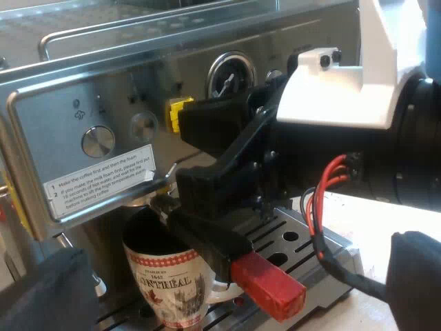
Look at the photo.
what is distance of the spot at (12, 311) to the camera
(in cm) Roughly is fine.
Approximately 8 cm.
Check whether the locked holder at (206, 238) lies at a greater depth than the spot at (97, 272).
no
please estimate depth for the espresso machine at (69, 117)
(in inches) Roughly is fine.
The espresso machine at (69, 117) sits about 9 in away.
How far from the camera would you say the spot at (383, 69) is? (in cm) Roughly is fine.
Around 17 cm.
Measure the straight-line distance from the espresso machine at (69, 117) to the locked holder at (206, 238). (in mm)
About 115 mm apart.
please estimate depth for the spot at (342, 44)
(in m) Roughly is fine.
Looks like 0.36 m.
